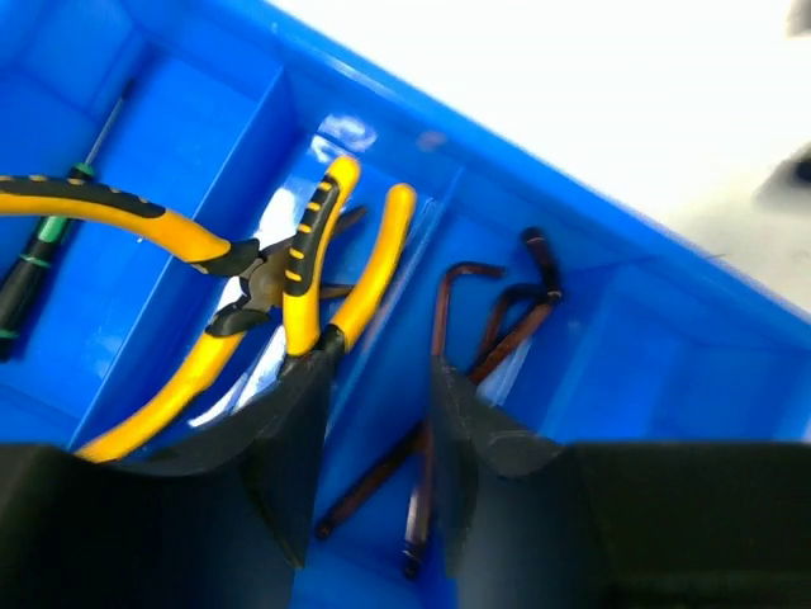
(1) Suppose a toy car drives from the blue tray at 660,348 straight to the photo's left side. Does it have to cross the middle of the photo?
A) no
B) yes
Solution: B) yes
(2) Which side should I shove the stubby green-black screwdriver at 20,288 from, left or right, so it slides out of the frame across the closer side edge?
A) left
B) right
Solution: B) right
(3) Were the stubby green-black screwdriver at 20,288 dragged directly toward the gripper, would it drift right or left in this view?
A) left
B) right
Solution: B) right
